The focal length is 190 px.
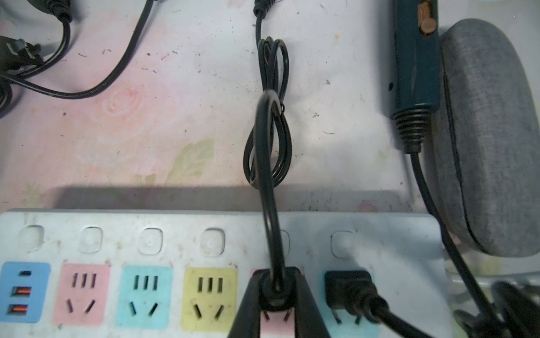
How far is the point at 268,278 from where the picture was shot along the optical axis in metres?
0.086

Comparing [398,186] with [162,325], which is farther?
[398,186]

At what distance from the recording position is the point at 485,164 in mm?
116

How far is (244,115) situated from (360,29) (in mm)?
131

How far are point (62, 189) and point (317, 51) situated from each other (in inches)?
10.12

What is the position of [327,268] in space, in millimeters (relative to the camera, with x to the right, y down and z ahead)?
(33, 52, 113)

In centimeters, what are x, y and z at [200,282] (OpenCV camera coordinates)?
(-4.3, 6.1, 11.5)

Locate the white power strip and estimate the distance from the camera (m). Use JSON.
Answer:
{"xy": [175, 222], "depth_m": 0.121}

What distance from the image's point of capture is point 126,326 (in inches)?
4.34

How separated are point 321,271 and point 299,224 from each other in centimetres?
2.8

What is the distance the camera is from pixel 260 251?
0.380 feet

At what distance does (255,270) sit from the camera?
11.1 centimetres

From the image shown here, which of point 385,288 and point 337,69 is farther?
point 337,69

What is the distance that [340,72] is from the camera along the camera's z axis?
0.170m

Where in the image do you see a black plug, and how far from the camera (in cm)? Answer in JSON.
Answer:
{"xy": [274, 301], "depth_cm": 7.5}

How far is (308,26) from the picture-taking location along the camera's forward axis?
180 millimetres

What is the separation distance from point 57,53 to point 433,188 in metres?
0.358

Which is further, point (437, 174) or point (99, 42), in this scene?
point (99, 42)

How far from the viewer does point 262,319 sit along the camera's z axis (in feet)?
0.218
